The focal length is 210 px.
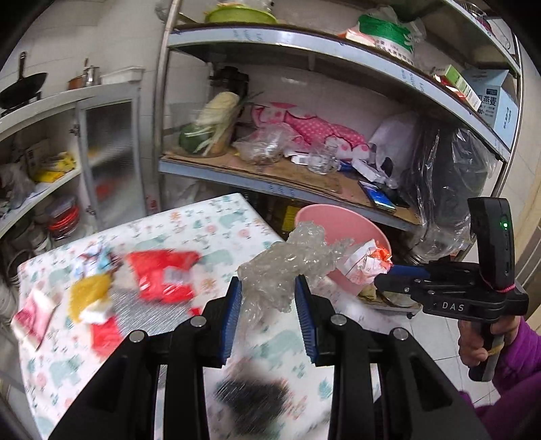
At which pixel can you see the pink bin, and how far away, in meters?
(342, 220), 0.516 meters

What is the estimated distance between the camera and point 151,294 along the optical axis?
0.605 ft

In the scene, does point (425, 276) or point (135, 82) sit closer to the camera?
point (425, 276)

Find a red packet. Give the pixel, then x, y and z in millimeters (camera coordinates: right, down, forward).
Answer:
(162, 274), at (-113, 47, 198)

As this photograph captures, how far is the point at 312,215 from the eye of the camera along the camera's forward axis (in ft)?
1.614

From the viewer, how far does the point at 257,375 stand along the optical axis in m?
0.190

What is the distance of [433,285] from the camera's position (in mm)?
138

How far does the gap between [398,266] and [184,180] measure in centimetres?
67.7

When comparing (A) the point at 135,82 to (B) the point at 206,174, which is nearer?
(B) the point at 206,174

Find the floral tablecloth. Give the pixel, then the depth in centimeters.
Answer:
[203, 223], 38.3 centimeters

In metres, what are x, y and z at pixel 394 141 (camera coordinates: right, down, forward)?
(0.463, -0.328, 0.620)

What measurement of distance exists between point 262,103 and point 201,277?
73.1cm

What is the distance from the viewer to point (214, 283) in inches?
11.22

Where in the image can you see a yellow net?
(88,291)

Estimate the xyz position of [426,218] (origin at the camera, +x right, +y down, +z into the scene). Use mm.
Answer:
(478, -35, 503)

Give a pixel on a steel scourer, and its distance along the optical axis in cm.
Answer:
[254,396], 14.7 cm

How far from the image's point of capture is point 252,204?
84.7 cm

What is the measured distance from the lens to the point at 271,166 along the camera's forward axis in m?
0.573

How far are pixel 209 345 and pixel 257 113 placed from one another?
828 mm

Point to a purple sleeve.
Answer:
(522, 355)

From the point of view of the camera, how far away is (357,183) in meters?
0.614

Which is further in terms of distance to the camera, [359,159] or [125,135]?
[359,159]

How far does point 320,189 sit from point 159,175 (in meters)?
0.491
